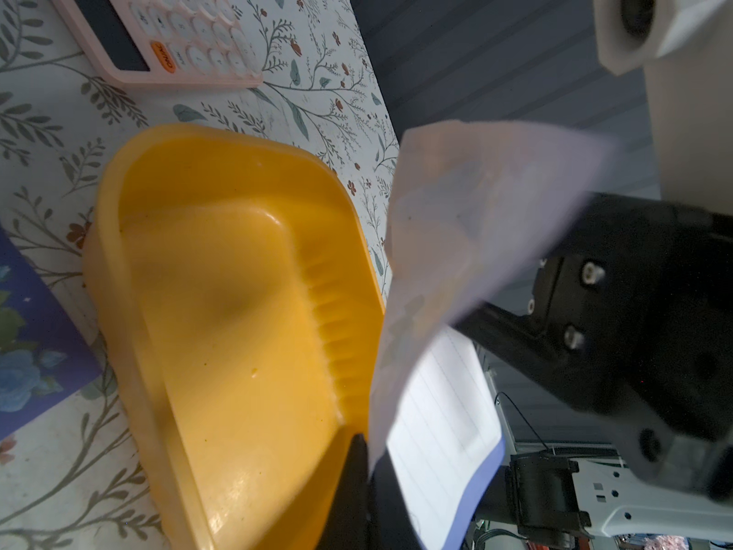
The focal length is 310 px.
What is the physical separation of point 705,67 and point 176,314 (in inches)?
8.96

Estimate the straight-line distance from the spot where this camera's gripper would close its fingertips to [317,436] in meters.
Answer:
0.155

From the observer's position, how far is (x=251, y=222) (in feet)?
0.733

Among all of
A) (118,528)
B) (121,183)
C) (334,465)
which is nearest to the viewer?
(121,183)

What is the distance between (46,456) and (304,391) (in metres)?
0.136

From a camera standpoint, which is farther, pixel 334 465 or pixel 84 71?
pixel 334 465

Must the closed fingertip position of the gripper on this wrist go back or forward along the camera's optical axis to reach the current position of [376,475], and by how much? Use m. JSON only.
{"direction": "back", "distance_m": 0.020}

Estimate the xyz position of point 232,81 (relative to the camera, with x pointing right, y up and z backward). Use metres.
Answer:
(-0.102, 0.137, -0.233)

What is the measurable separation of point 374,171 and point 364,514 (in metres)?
0.413

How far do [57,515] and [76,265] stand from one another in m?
0.097

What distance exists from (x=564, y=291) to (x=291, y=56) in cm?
34.4

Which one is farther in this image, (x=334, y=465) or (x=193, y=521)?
(x=334, y=465)

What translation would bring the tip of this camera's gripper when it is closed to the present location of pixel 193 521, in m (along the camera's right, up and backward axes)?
(-0.058, -0.027, -0.008)

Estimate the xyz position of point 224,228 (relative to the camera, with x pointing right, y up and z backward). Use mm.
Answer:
(-94, 29, -205)

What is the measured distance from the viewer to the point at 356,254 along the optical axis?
23.4 cm

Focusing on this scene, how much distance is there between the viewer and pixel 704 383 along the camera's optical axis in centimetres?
8.1

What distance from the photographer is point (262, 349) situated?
208mm

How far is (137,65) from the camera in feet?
0.561

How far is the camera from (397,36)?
1.819 feet

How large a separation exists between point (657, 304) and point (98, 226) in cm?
17.7

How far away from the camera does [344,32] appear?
447 mm

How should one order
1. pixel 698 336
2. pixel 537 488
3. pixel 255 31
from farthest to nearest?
pixel 537 488
pixel 255 31
pixel 698 336

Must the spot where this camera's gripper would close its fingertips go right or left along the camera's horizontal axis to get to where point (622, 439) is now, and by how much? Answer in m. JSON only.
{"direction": "right", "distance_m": 0.079}

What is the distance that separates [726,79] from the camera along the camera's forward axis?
8.2 centimetres

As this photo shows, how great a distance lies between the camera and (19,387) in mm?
118

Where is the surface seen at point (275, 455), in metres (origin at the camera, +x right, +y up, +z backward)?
(-0.059, -0.109, -0.199)

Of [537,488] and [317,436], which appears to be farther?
[537,488]
